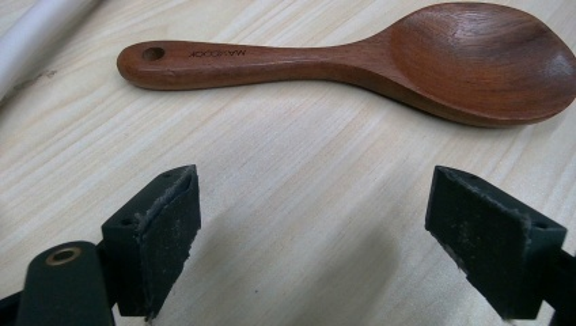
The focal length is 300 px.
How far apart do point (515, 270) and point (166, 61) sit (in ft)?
0.476

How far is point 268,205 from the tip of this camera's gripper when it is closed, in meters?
0.022

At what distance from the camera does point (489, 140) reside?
138 millimetres

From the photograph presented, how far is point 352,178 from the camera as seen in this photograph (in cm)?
12.7

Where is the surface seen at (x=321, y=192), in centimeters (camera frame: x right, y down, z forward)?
(1.4, 1.2, 12.4)

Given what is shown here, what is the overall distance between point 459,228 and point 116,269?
8.6 cm

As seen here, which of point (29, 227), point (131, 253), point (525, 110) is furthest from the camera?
point (525, 110)

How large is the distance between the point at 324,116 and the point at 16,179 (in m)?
0.133

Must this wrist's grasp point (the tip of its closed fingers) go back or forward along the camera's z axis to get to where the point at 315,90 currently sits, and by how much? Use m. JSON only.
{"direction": "forward", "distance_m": 0.032}

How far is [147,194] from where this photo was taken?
2.85 inches

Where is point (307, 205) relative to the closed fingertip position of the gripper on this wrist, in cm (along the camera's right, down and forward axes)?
(-0.2, 1.0, 0.8)

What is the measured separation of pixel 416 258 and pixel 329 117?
0.233 ft

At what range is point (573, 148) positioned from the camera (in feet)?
0.453

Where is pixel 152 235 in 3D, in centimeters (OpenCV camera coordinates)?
(-3.0, 1.6, 6.5)

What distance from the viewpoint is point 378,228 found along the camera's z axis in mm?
119

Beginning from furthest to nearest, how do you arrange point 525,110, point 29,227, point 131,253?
point 525,110
point 29,227
point 131,253

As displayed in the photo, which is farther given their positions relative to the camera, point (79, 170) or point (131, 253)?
point (79, 170)

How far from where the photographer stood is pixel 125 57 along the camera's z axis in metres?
0.135

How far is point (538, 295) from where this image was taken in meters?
0.065

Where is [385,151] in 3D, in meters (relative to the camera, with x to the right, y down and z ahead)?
(0.044, -0.005, 0.133)

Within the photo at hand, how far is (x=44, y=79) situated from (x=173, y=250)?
0.421 ft

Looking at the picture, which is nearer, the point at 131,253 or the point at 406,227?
the point at 131,253

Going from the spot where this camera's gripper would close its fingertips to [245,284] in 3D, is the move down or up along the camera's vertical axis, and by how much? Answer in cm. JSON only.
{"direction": "down", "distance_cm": 3.7}

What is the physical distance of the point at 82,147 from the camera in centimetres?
12.8

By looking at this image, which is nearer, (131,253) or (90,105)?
(131,253)

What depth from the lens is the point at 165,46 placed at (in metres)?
0.138

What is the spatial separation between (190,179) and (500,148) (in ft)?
0.452
